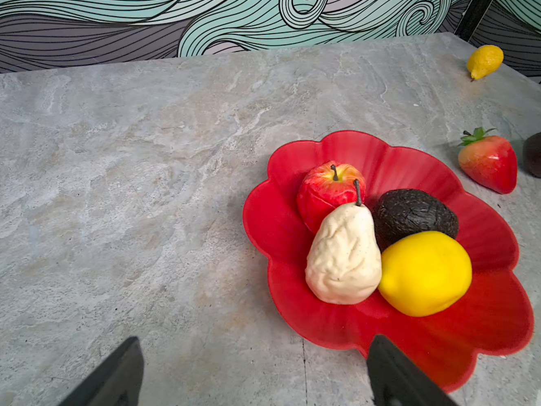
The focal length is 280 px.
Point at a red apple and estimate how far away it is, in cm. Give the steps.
Position in the image: (327, 191)
Endpoints: (299, 212), (355, 168)
Size in pixels = sqrt((355 - 299)^2 + (212 - 168)^2) = 71 px
Physical size ≈ 7.0 cm
Depth = focal length * physical size / size in pixels = 280 * 7.0 / 71 = 27.6 cm
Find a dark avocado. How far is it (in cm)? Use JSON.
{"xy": [406, 211], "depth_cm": 27.0}
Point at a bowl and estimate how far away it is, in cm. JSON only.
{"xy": [485, 324], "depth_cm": 22.3}
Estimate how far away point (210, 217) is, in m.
0.318
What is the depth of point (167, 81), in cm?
49.4
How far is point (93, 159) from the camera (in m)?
0.365
